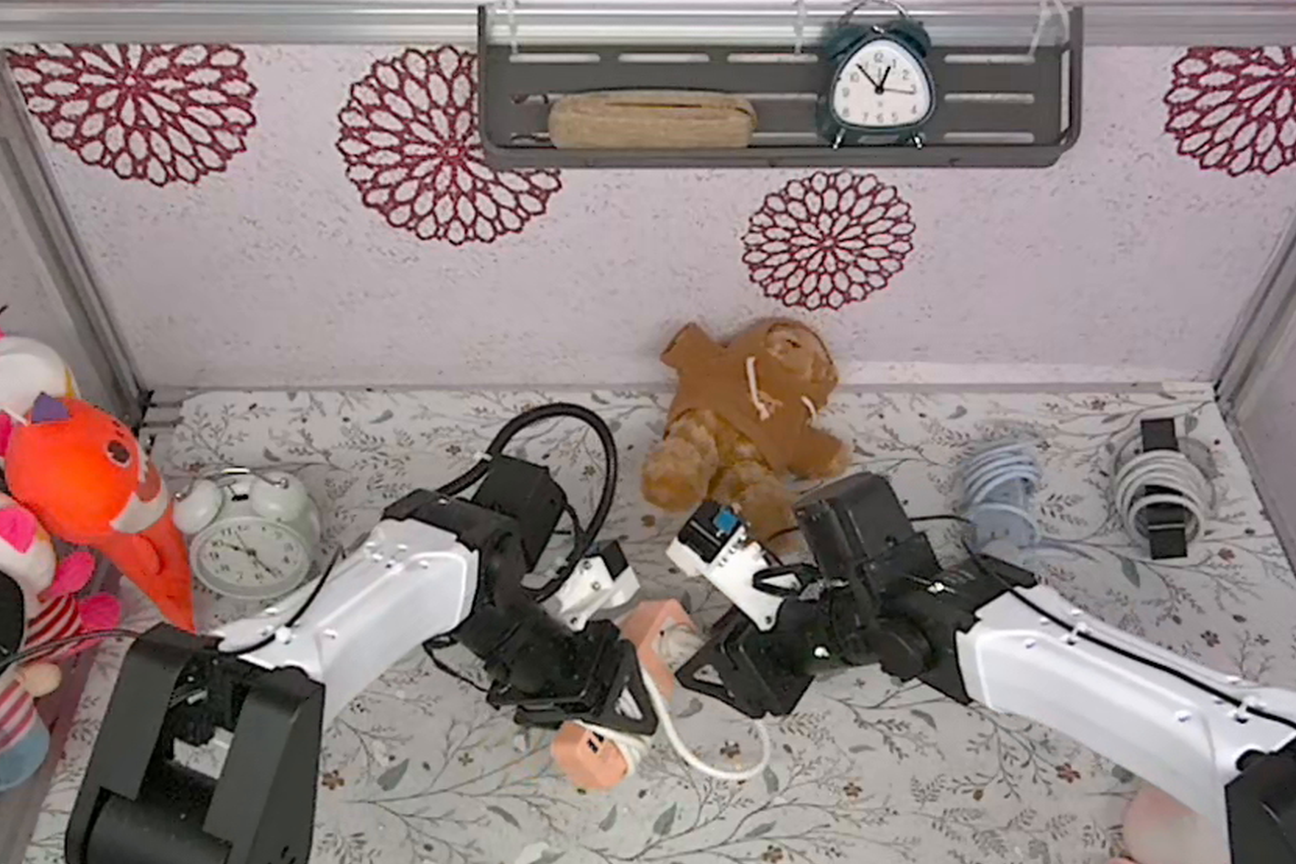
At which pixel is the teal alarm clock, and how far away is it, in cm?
(877, 84), 91.5 cm
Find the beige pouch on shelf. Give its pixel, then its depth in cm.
(577, 120), 90.2 cm
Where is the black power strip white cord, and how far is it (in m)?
(1164, 490), 1.060 m
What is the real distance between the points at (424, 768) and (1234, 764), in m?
0.646
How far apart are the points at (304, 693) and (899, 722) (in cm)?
61.5
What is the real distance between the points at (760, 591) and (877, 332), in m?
0.537
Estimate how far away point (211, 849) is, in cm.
51.0
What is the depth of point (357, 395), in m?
1.245
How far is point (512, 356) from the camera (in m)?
1.253
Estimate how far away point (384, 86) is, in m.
1.014
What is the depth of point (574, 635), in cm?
83.8
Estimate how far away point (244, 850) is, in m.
0.505
